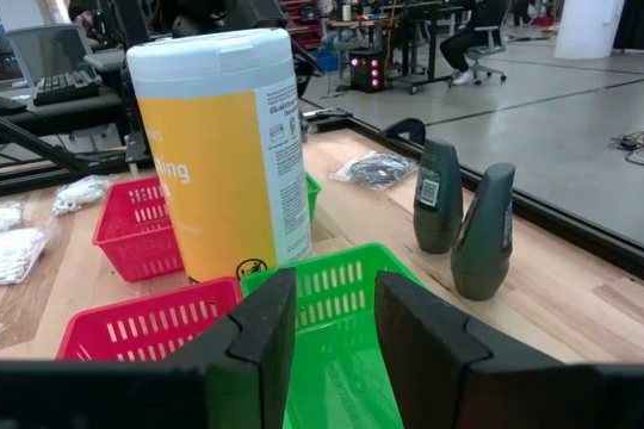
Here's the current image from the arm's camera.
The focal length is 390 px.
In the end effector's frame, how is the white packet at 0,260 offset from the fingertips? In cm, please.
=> You'd move 33.2 cm to the left, 13.3 cm down and 27.1 cm forward.
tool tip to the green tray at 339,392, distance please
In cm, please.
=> The green tray at 339,392 is 17.1 cm away.
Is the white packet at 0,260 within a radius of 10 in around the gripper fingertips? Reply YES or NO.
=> NO
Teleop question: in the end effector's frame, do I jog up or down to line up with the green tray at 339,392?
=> In the gripper's frame, the vertical direction toward the green tray at 339,392 is down.
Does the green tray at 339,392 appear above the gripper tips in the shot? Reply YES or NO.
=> NO.
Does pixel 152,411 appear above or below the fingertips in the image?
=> In the image, pixel 152,411 is below the fingertips.
